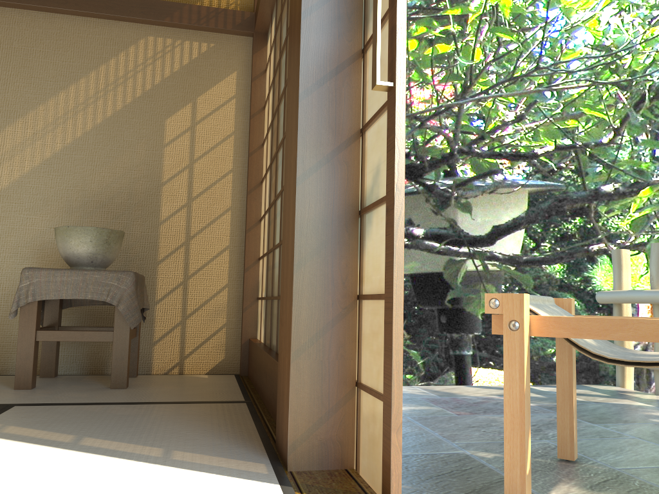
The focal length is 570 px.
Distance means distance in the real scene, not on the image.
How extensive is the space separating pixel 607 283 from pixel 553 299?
5.27 meters

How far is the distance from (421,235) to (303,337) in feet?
21.9

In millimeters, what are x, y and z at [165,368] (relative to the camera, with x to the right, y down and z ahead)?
(-1016, 749, 3525)

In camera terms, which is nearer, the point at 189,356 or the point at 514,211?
the point at 189,356

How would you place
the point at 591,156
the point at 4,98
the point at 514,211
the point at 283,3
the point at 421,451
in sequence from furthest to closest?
the point at 514,211, the point at 591,156, the point at 4,98, the point at 283,3, the point at 421,451

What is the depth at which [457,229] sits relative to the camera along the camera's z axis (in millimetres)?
7893

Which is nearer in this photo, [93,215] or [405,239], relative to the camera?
[93,215]

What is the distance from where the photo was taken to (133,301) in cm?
289

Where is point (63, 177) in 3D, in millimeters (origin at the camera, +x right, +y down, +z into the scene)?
(-1631, -424, 3498)

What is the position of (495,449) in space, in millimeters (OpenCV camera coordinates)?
(660, 803, 2265)

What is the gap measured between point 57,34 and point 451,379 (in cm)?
619

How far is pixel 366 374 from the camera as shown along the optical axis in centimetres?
157

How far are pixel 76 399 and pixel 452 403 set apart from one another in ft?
6.59

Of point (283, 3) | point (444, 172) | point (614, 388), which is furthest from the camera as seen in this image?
point (444, 172)

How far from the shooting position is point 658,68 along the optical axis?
21.7 ft

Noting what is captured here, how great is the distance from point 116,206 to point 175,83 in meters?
0.88

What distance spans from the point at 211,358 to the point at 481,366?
4.89 m

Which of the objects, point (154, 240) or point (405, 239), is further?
point (405, 239)

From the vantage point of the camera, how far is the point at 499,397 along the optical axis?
11.7 ft

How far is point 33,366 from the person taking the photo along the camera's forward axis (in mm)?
2789

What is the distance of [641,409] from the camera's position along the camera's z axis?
3.26 meters

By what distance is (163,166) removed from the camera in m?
3.63

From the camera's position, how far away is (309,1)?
170cm
